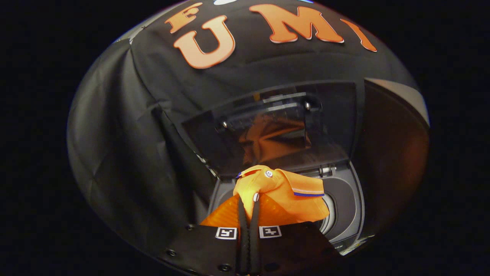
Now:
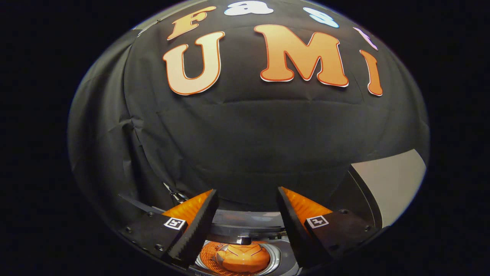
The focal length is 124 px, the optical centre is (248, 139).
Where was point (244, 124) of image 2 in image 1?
[269, 79]
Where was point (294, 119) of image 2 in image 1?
[311, 68]
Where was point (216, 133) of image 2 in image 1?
[244, 93]
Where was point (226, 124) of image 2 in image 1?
[252, 81]
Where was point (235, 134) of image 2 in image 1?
[263, 90]
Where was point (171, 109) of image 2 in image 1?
[194, 84]
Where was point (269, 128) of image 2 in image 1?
[293, 78]
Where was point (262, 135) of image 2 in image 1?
[288, 85]
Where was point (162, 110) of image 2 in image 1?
[185, 87]
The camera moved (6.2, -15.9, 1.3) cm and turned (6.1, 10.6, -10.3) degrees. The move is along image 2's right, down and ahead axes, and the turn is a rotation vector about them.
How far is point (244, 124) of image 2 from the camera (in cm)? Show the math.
Same point in image 1: (269, 79)
Lens distortion: too large to triangulate
Depth ≈ 47.8 cm
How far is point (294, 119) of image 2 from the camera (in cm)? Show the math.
Same point in image 1: (311, 68)
Lens distortion: too large to triangulate
Depth ≈ 43.6 cm
